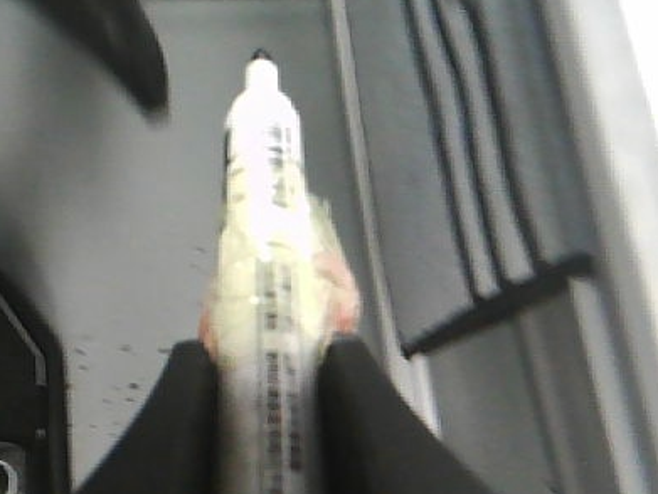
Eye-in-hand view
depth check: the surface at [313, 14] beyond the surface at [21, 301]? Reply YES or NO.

YES.

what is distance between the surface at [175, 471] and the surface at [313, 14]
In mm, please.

1189 mm.

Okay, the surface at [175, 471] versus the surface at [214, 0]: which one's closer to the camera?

The surface at [175, 471].

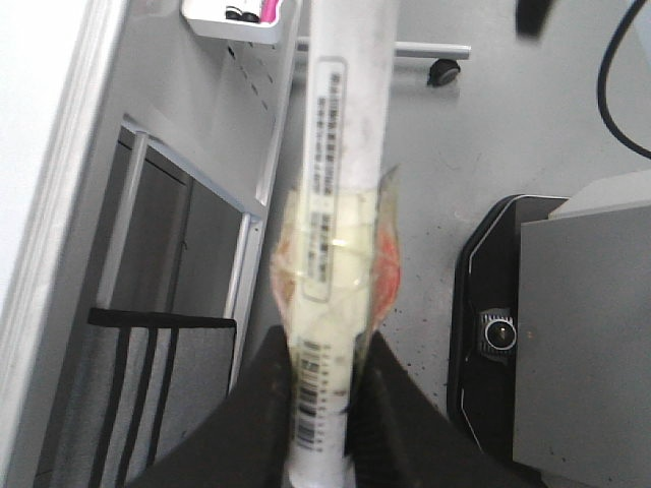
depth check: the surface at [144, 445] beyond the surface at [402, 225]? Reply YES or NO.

NO.

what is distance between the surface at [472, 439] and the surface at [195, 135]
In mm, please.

700 mm.

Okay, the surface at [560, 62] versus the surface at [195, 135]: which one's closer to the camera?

The surface at [195, 135].

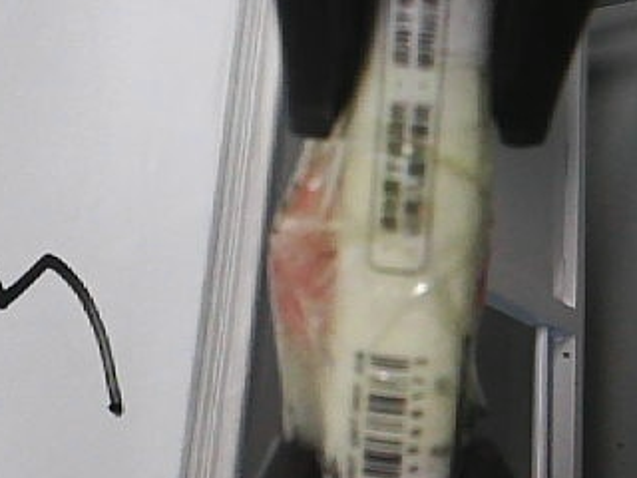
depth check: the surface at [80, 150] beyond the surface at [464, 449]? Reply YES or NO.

YES.

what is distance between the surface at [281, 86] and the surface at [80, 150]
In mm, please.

73 mm.

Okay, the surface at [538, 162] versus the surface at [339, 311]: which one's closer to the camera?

The surface at [339, 311].

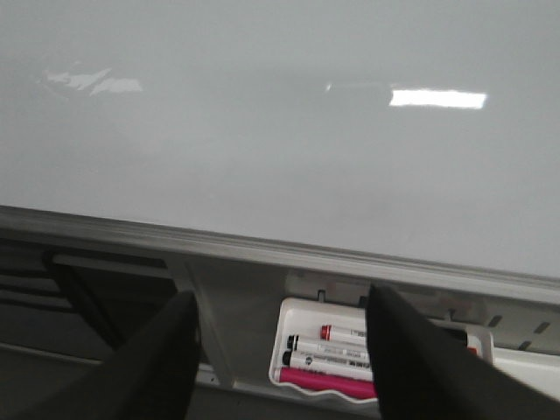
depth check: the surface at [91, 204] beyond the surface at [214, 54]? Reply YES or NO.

YES.

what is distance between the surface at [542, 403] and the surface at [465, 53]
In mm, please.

230 mm.

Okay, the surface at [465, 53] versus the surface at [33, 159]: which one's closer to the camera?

The surface at [465, 53].

